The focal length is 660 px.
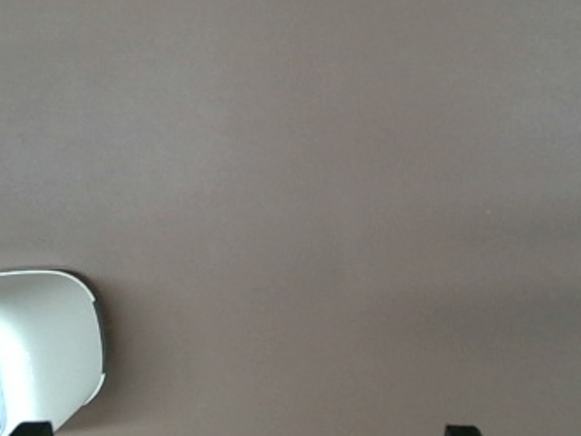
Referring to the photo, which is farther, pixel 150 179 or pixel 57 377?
pixel 150 179

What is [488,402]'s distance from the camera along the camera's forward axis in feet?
2.05

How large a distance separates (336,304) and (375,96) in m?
0.20

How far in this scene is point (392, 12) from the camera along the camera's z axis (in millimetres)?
610

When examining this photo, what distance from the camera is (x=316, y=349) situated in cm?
62.9

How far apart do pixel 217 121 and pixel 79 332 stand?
0.23 m

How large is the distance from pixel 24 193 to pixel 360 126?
32.6cm

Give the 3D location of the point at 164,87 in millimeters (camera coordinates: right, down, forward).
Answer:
(-119, -123, 621)

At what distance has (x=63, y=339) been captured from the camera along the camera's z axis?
1.788ft

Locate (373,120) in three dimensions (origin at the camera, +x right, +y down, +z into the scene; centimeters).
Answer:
(7.8, -9.1, 61.6)

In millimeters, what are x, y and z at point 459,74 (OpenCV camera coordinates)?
(156, -133, 611)

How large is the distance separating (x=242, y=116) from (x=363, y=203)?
139 millimetres

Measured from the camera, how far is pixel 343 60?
0.61 metres

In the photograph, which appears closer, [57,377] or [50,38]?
[57,377]

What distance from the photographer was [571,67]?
607 millimetres

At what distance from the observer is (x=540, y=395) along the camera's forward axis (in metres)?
0.62

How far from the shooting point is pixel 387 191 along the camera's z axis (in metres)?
0.62

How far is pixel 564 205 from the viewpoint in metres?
0.61

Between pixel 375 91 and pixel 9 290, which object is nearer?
pixel 9 290

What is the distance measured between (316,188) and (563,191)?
0.755 ft

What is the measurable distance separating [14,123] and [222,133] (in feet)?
0.66
